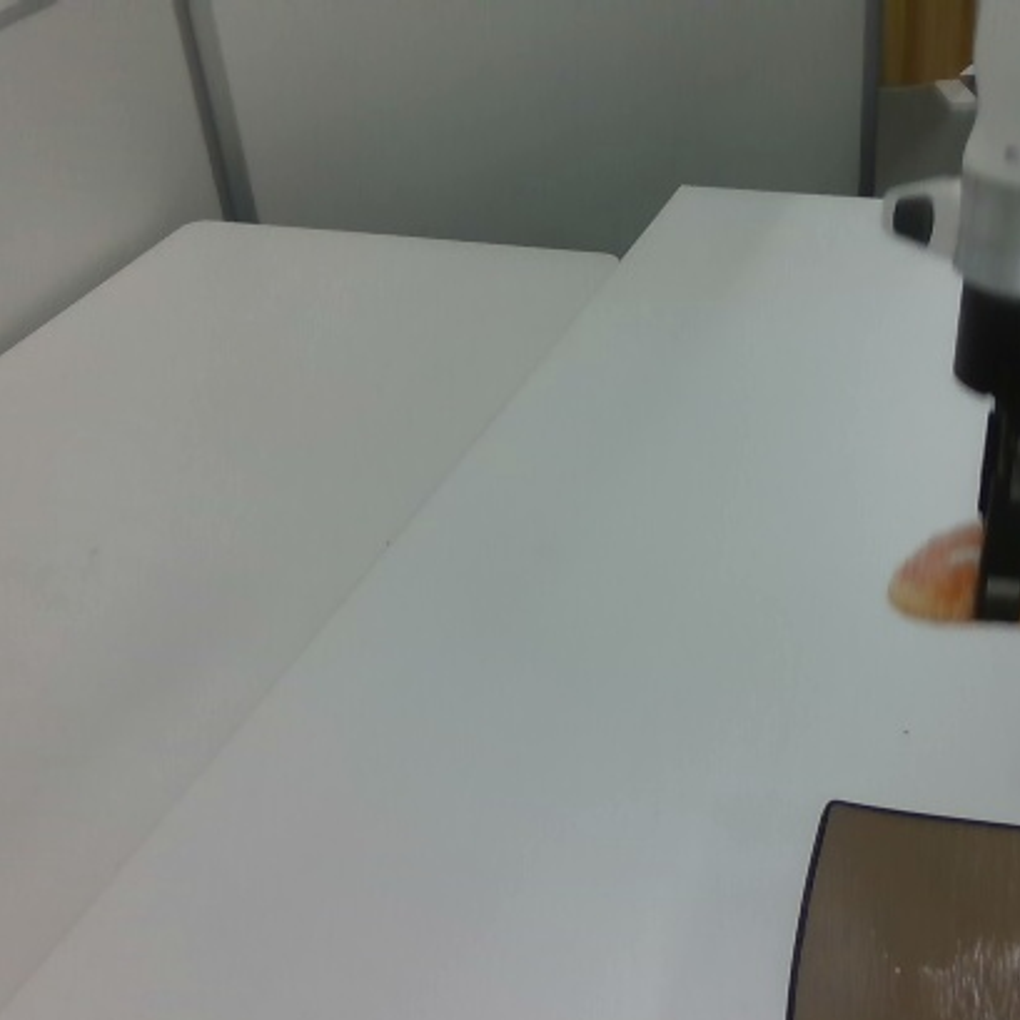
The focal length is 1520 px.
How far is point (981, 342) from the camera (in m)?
0.716
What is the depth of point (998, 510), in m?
0.717
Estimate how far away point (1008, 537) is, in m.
0.730
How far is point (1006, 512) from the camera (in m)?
0.717
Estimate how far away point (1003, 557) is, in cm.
74.8
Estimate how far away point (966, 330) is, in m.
0.724
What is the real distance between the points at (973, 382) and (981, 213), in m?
0.083
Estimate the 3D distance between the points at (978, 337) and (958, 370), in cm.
2.6
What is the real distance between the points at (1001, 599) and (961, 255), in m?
0.180
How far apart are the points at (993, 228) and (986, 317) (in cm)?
4.5
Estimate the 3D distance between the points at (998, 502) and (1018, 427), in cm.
3.9
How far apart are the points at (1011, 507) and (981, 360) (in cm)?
7.1
